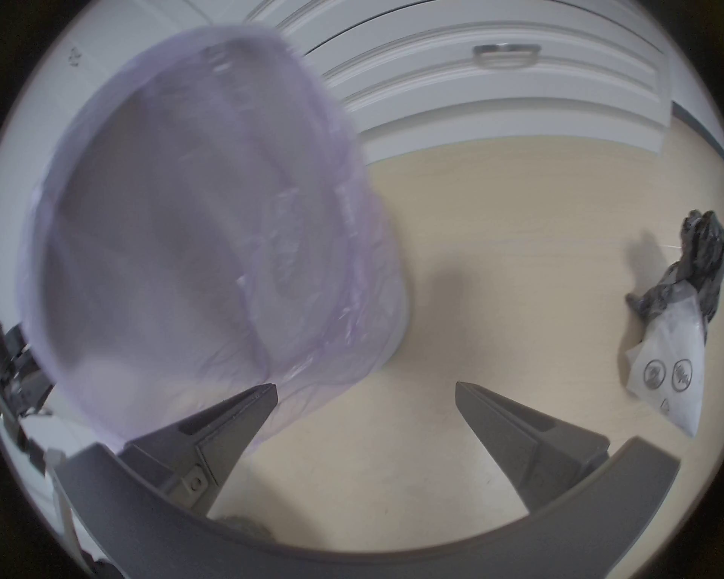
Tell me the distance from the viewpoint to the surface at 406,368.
About 198mm.

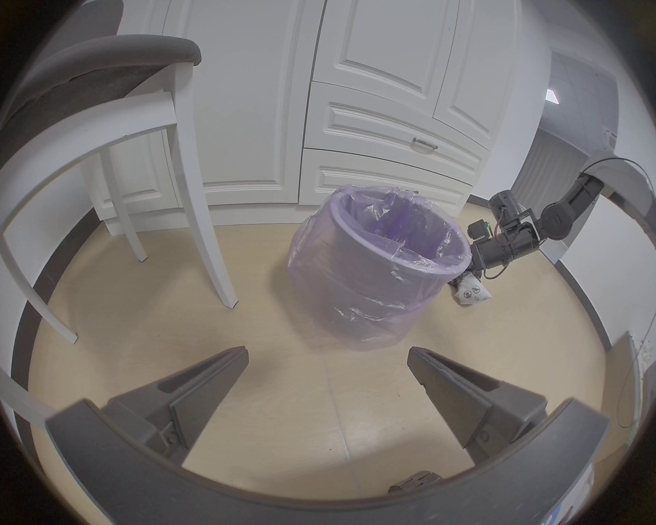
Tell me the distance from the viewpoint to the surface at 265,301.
About 388mm.

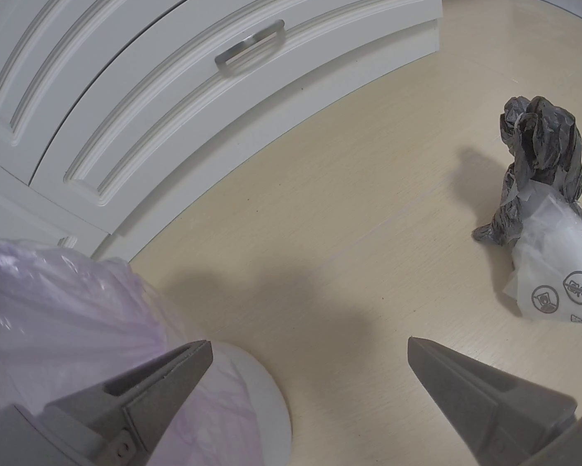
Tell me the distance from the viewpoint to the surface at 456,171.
About 212mm.

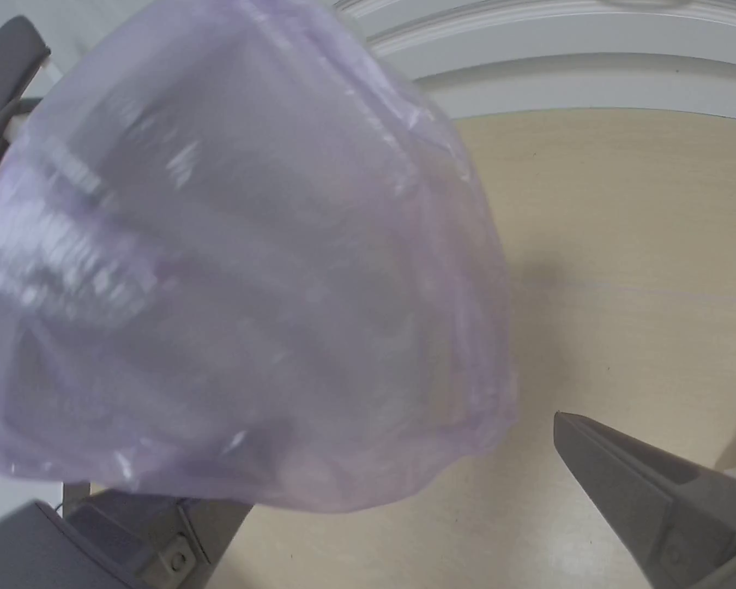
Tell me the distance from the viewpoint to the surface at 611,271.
About 177mm.

